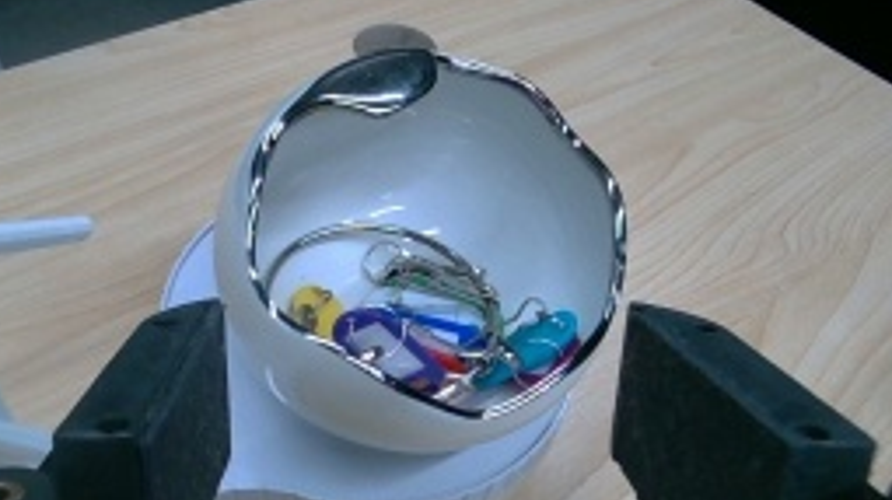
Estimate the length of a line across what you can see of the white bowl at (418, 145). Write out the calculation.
Real size ≈ 13.6 cm
Edge pixels: (329, 431), (508, 74)
Apparent size = √((508 - 329)² + (431 - 74)²) = 399 px
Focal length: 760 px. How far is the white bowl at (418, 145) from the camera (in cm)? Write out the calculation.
Depth = focal length × real size / apparent size = 760 × 13.6 / 399 = 25.9 cm
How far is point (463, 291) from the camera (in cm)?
29.0
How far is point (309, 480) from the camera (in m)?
0.261
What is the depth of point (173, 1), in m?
1.597
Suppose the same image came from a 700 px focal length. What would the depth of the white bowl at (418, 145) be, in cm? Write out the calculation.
Depth = focal length × real size / apparent size = 700 × 13.6 / 399 = 23.9 cm
